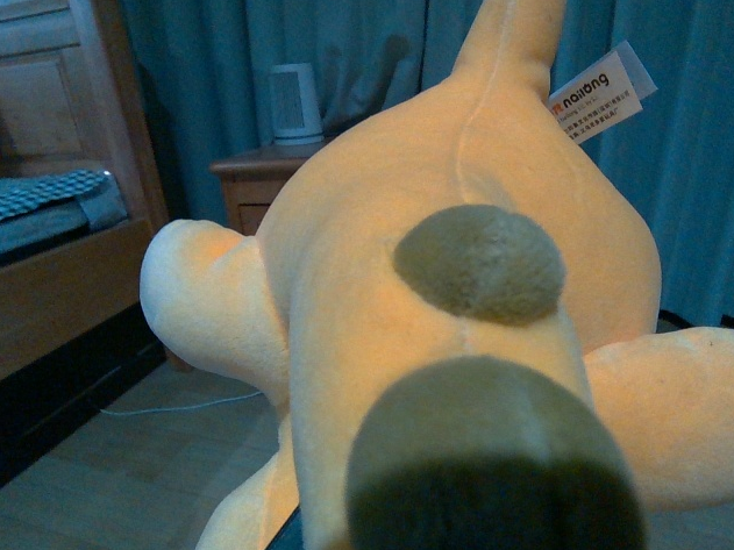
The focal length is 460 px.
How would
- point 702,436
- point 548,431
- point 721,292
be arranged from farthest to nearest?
1. point 721,292
2. point 702,436
3. point 548,431

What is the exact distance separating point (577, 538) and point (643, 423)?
63 mm

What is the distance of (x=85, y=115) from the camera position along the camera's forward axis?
1.03 meters

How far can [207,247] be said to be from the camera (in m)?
0.13

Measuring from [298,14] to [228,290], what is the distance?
1.11 metres

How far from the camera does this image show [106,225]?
3.313 ft

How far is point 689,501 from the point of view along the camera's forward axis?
0.323 ft

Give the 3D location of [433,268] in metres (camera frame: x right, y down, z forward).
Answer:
(0.009, -0.001, 0.061)

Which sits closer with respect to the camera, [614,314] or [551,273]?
[551,273]

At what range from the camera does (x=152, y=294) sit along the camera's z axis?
12.9 cm

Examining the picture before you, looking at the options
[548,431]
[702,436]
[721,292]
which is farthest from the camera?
[721,292]

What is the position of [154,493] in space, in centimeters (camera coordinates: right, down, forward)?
(-38.5, 39.5, 82.5)

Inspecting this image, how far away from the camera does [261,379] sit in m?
0.12

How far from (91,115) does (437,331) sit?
121.0 centimetres

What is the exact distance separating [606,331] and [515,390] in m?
0.07

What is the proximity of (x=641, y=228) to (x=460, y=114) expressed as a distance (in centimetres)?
5.9

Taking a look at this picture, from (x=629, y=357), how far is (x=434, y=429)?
0.255 ft

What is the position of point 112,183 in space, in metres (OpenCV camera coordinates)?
(-0.569, -0.205, 1.030)

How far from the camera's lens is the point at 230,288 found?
121mm

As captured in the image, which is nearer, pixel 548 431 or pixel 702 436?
pixel 548 431

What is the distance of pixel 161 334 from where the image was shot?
0.13 m

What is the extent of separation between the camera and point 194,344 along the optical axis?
0.12 metres

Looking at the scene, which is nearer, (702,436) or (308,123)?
(702,436)
